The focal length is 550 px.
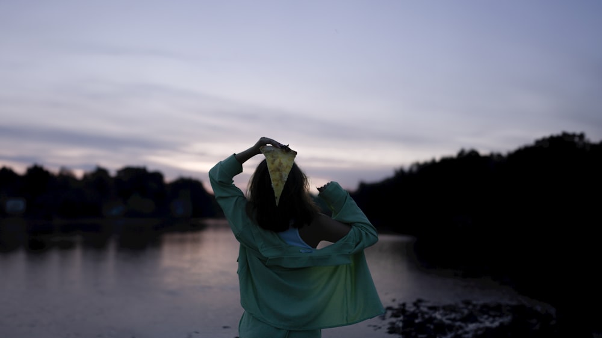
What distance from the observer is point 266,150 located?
2.56 meters

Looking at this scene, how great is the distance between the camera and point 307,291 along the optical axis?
2752 mm

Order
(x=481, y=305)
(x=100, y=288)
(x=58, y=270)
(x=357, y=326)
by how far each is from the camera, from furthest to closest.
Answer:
(x=58, y=270) → (x=100, y=288) → (x=481, y=305) → (x=357, y=326)

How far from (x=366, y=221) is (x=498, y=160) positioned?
51930 millimetres

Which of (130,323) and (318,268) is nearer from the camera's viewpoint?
(318,268)

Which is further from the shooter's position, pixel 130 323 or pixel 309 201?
pixel 130 323

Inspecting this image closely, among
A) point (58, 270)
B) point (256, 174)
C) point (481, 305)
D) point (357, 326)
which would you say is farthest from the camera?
point (58, 270)

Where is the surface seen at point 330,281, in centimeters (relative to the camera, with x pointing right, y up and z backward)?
(15, -57, -280)

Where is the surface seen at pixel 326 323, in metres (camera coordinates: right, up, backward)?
(0.13, -0.78, -2.74)

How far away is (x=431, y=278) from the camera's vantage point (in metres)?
20.9

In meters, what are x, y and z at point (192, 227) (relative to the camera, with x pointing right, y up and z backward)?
(-13.99, -7.56, -70.38)

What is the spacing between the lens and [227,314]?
13422 millimetres

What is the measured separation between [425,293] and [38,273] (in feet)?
47.4

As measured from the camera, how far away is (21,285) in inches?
712

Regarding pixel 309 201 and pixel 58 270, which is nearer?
pixel 309 201

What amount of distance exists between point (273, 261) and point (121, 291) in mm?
15708

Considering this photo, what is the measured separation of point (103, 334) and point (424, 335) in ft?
21.1

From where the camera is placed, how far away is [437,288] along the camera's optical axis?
1784cm

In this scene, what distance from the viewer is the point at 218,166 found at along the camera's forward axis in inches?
109

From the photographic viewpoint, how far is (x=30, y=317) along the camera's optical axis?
1293cm

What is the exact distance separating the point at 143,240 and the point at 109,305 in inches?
1129

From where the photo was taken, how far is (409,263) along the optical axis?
1035 inches

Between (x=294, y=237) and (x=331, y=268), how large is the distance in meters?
0.29
